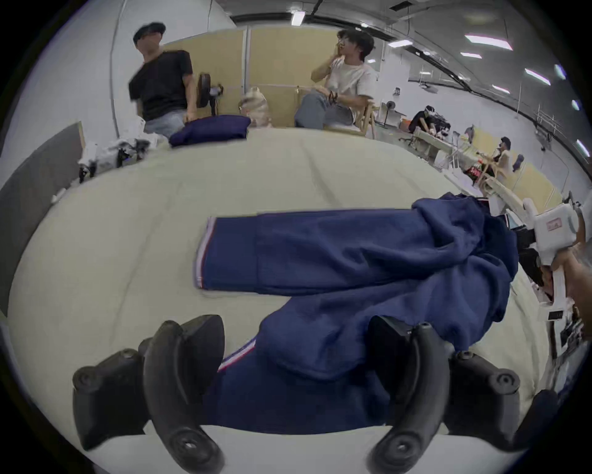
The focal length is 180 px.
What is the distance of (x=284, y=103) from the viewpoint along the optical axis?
1351 mm

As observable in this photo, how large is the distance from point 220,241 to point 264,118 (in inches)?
62.62

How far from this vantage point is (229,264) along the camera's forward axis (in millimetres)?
167

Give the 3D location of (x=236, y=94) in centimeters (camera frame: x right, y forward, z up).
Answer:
(-56.2, 121.8, 134.0)

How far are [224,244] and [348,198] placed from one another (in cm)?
20.8

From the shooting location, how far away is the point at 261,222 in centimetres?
20.3

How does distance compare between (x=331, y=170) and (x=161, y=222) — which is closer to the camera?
(x=161, y=222)

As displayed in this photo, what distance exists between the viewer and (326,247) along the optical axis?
171mm

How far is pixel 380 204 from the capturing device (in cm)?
28.0

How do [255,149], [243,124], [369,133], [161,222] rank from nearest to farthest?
1. [161,222]
2. [255,149]
3. [243,124]
4. [369,133]

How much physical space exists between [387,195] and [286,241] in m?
0.24

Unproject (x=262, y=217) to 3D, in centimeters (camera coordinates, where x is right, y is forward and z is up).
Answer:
(-4.1, 21.1, 2.5)

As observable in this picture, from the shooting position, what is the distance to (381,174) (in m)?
0.38

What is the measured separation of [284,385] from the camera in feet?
0.30

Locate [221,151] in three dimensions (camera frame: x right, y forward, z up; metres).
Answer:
(-0.210, 0.430, 0.243)

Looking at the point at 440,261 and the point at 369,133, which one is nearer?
the point at 440,261

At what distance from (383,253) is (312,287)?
0.07 metres

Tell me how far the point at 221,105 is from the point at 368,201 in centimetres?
172.4

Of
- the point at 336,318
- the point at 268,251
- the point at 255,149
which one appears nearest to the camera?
the point at 336,318

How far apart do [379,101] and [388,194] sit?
7441 mm

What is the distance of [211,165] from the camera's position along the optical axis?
0.36m

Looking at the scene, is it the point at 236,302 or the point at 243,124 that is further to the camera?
the point at 243,124

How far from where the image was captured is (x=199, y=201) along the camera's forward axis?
0.25m
